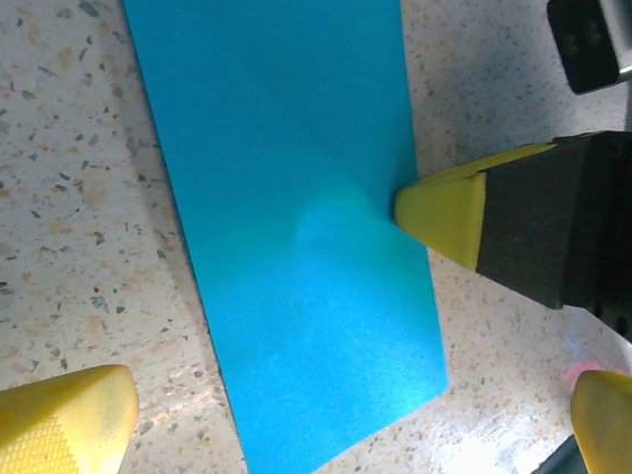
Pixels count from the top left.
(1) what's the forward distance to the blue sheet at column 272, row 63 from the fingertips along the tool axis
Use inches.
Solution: Roughly 3.4 inches
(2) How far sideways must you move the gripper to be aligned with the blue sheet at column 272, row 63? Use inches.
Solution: Left: 1.1 inches
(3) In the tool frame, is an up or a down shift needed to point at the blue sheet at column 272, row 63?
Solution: Up
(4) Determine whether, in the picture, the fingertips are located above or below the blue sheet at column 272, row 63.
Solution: Below
